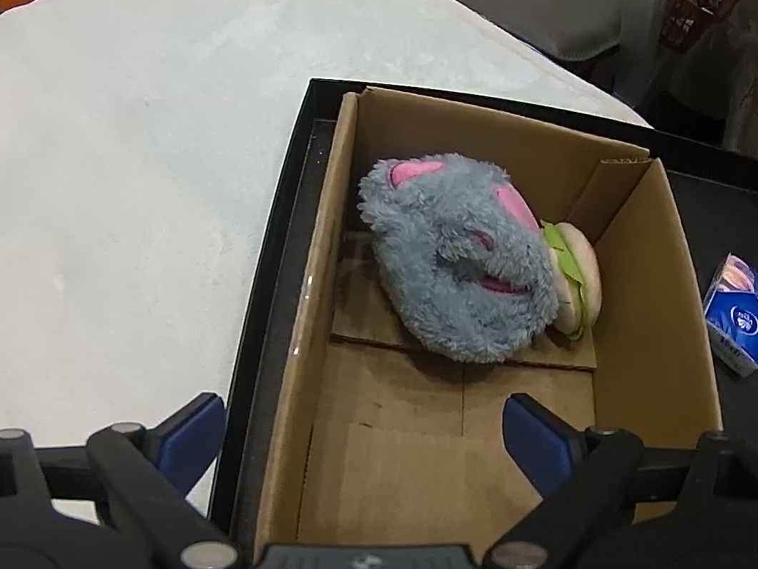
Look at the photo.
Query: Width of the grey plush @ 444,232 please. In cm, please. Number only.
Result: 6.1
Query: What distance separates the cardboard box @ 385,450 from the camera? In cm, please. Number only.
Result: 22.5
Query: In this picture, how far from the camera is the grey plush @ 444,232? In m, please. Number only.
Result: 0.207
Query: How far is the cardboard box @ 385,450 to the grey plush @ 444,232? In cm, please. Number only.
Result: 9.8
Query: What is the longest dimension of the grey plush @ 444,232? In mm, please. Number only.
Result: 86
